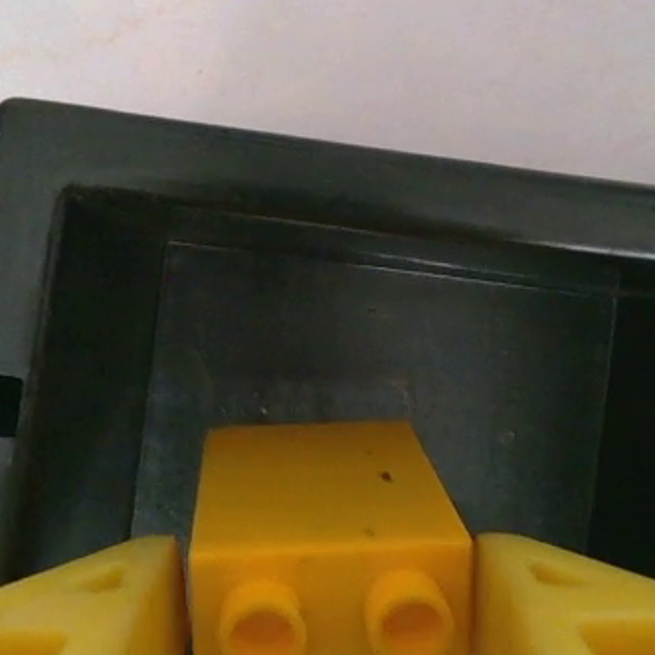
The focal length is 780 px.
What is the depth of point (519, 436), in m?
0.166
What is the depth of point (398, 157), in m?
0.090
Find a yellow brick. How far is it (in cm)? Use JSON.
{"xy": [313, 497], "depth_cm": 9.1}
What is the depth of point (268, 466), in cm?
10.3
